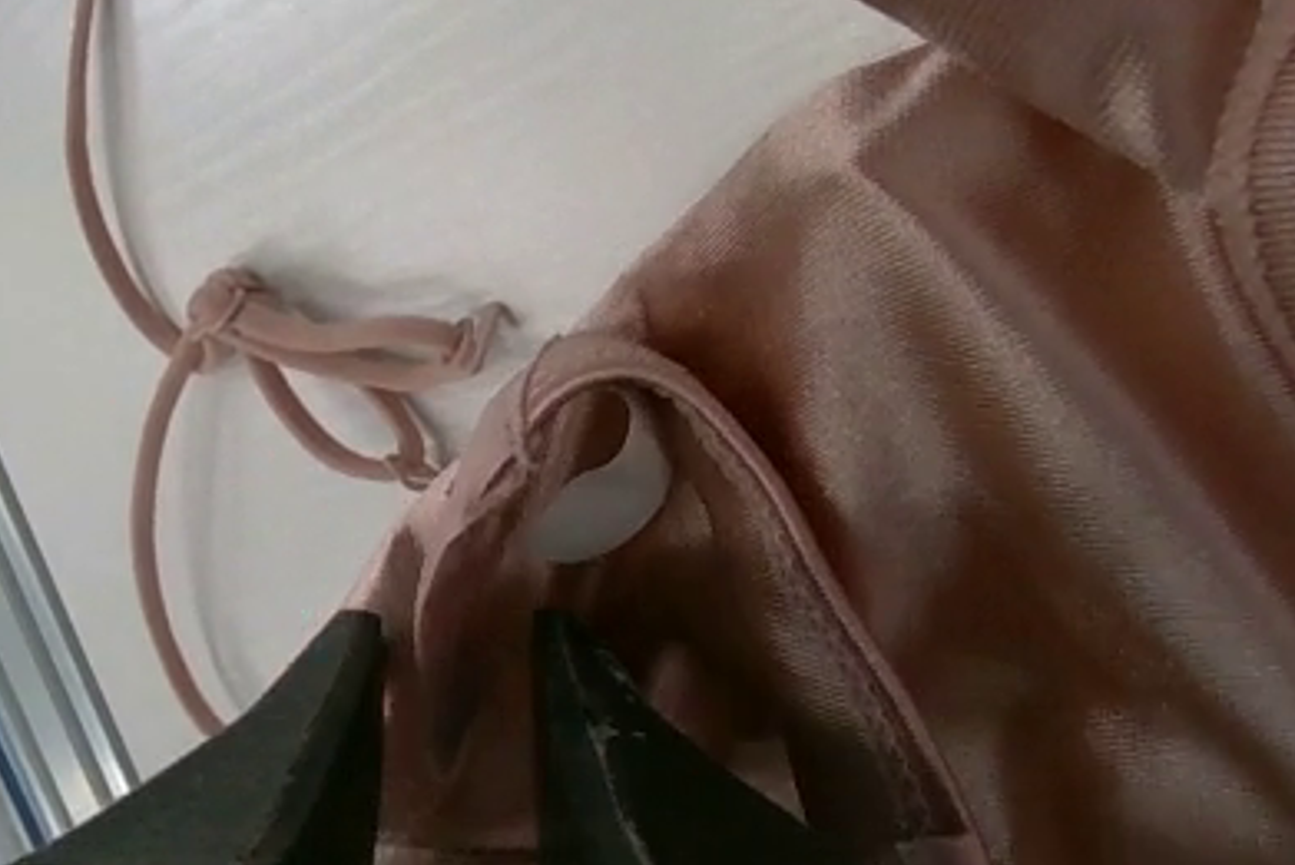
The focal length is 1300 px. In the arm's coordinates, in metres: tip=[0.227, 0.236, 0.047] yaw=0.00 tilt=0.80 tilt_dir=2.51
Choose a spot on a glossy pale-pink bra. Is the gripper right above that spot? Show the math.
Glossy pale-pink bra: pixel (1084, 419)
Spot straight below the gripper: (635, 522)
Offset right in the image ≈ 0.056 m
Offset up in the image ≈ 0.037 m
Image right, in the arm's axes = (cos(yaw), sin(yaw)) = (cos(0.00), sin(0.00)) = (1.000, 0.000)
Image up, in the arm's axes = (-sin(yaw), cos(yaw)) = (0.000, 1.000)
Move = offset right * image right + offset up * image up = 0.056 * (1.000, 0.000) + 0.037 * (0.000, 1.000) = (0.056, 0.037) m
Goal = tip + move = (0.227, 0.236) + (0.056, 0.037) = (0.283, 0.273) m
Length of the move = sqrt(0.056^2 + 0.037^2) = 0.067 m
Lined up (within 0.02 m)? 0.067 >= 0.02, so no
